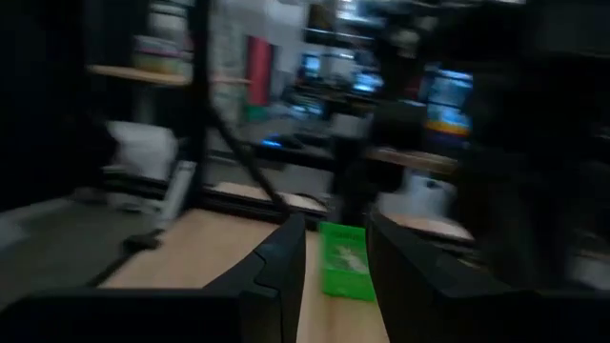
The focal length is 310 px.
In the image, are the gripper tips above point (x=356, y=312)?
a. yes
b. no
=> a
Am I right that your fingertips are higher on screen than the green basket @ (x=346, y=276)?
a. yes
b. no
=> a
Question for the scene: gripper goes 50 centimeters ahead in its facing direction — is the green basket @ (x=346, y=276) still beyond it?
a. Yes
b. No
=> b
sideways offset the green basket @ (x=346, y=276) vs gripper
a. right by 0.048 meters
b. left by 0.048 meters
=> a
